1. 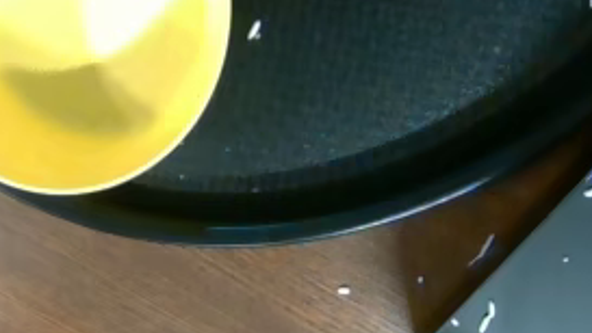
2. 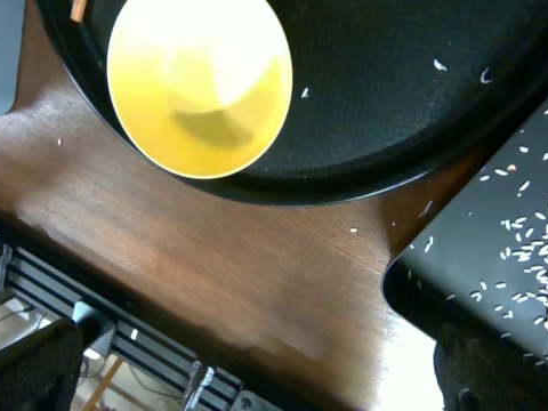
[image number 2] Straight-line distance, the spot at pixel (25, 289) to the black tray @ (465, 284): 40 cm.
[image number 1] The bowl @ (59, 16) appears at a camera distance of 26 cm.
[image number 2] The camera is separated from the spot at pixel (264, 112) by 25 cm.
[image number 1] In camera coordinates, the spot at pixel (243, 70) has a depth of 26 cm.
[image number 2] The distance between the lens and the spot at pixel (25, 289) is 36 cm.
